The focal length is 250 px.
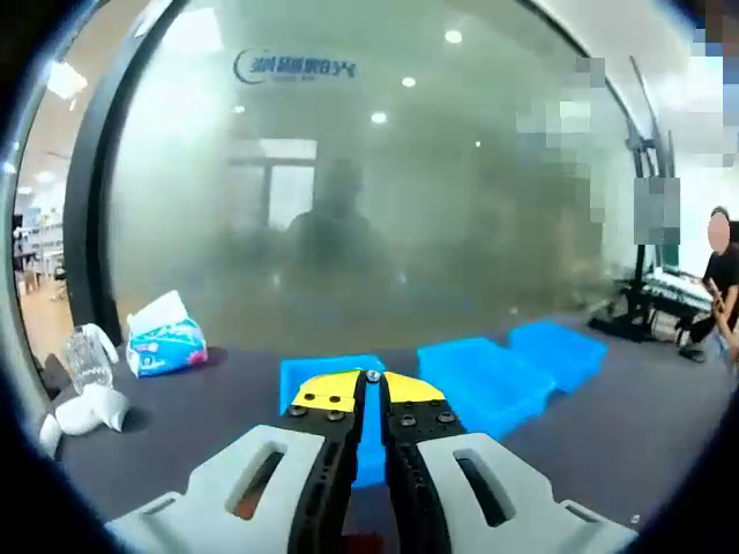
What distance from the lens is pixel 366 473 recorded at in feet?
0.450

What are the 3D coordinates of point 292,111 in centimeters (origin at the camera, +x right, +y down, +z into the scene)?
(-14.3, -26.5, 33.8)

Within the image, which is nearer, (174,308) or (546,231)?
(174,308)

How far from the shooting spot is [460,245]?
46.6cm

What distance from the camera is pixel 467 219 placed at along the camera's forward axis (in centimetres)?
46.3

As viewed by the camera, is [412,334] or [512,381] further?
[412,334]

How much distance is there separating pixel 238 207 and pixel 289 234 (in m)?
0.099

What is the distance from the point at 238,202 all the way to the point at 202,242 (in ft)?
0.302

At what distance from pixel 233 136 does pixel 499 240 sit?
564 mm

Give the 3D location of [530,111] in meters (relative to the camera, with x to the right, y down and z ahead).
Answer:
(0.434, -0.441, 0.487)

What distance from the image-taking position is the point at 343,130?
36.9cm

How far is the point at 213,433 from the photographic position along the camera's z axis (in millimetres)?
170

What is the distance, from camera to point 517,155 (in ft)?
1.595

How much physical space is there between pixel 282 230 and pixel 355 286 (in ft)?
0.505

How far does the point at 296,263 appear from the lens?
1.253ft

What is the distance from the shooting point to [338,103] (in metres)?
0.358

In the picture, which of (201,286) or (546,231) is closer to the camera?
(201,286)
